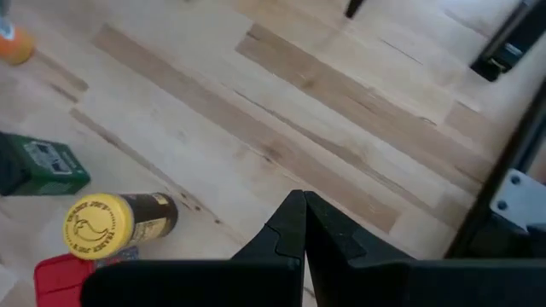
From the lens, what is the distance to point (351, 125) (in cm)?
31.9

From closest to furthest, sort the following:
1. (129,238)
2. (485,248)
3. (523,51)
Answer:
(129,238) → (485,248) → (523,51)

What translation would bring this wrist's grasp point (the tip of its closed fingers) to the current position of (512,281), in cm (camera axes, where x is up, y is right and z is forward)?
(0.2, 1.9, -7.4)

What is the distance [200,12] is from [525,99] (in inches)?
15.82

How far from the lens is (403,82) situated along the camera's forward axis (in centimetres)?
32.4

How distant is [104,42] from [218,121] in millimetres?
180

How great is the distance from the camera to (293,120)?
12.68 inches

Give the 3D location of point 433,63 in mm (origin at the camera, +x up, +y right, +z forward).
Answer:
(109, 184, 326)

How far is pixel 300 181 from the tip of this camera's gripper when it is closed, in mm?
205

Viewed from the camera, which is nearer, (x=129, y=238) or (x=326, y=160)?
(x=129, y=238)

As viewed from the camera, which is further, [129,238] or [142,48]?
[142,48]

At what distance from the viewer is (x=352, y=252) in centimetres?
6.0

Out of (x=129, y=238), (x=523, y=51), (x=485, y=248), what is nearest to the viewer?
(x=129, y=238)

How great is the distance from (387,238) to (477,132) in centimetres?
16.0

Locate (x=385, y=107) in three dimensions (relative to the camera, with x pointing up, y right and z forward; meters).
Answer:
(0.056, 0.124, 0.321)

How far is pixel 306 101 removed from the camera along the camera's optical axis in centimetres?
32.4

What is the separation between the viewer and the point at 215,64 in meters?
0.333

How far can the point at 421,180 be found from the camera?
1.016ft

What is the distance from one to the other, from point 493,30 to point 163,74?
40.2 cm

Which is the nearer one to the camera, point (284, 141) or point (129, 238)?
point (129, 238)

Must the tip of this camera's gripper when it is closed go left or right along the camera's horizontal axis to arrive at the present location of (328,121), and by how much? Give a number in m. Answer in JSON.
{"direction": "right", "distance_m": 0.047}

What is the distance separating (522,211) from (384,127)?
0.158 metres

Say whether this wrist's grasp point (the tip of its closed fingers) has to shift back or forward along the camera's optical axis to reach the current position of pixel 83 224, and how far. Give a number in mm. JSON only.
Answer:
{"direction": "forward", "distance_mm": 95}

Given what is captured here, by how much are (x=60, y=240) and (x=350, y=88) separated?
37.8cm

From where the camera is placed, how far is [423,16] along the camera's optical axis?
1.096ft

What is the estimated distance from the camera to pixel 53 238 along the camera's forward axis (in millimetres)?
312

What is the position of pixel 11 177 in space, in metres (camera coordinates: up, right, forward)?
(-0.020, -0.234, 0.239)
